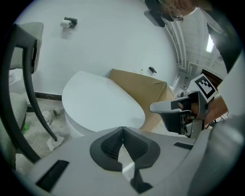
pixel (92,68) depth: 69.3 cm
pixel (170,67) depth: 179.4 cm
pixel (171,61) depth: 163.6 cm
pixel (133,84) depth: 45.3 cm
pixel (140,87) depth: 39.6 cm
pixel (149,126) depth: 41.1 cm
